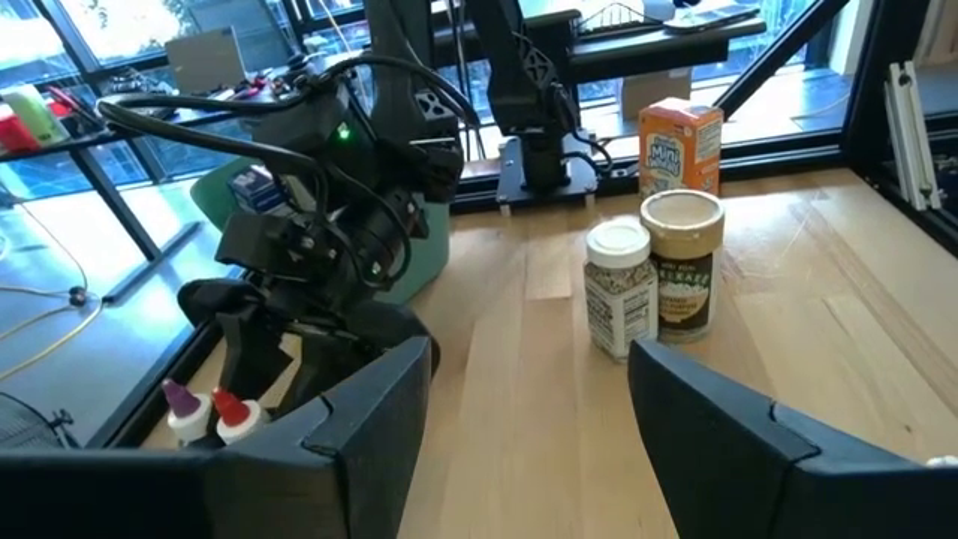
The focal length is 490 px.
Q1. Give me the signed offset of the small bottle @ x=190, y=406 from the camera along each of the axes x forward, y left, z up, in millimetres.
A1. [297, 181, -82]

